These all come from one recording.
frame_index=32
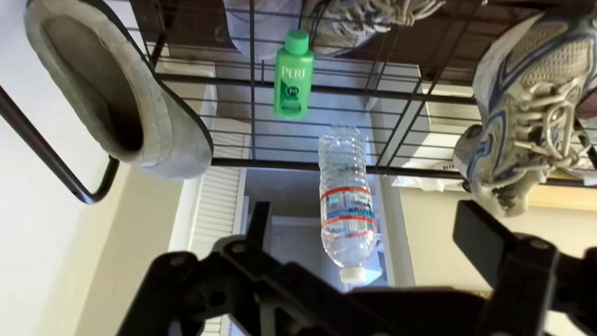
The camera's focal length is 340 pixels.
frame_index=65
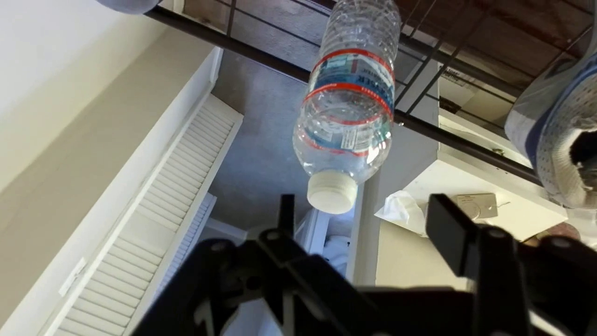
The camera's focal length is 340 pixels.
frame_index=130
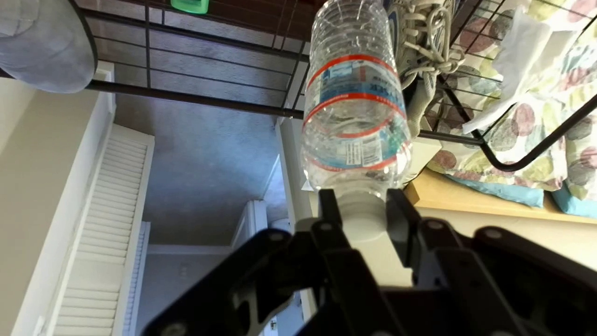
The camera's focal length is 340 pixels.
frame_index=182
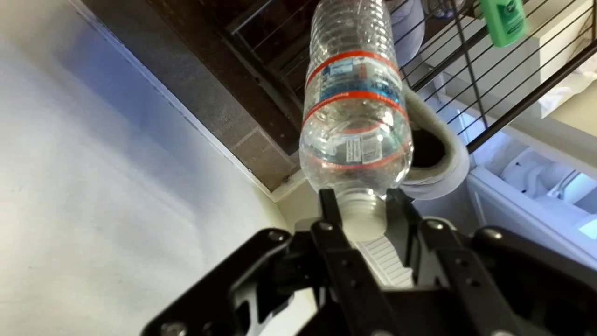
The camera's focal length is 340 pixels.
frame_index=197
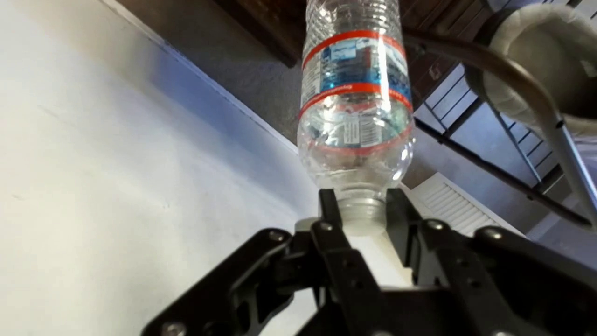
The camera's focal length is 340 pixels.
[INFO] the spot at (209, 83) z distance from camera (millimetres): 1247
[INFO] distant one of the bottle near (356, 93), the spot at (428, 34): spot at (428, 34)
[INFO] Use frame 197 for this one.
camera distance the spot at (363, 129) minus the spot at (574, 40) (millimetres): -105
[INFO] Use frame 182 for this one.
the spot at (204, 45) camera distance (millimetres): 580
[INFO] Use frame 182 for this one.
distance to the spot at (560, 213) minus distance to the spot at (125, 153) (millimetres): 1519
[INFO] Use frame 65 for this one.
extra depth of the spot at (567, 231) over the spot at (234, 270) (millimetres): 1056
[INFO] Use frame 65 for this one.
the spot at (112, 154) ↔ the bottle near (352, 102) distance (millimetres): 1052
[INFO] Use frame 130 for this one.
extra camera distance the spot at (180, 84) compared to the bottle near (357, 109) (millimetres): 1567
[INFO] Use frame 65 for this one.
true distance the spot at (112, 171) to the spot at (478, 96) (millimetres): 1389
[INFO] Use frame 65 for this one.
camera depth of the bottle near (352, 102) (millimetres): 202
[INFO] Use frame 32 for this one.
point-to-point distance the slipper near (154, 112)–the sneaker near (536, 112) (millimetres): 381
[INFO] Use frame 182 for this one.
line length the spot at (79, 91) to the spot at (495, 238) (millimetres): 805
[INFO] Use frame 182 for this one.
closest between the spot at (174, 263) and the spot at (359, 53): spot at (359, 53)
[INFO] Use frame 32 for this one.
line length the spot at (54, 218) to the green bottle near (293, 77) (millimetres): 851
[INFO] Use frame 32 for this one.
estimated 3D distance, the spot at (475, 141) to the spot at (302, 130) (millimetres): 1859
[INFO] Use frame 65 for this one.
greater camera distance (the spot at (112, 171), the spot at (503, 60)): spot at (112, 171)
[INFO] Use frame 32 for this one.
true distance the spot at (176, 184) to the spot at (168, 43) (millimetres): 733
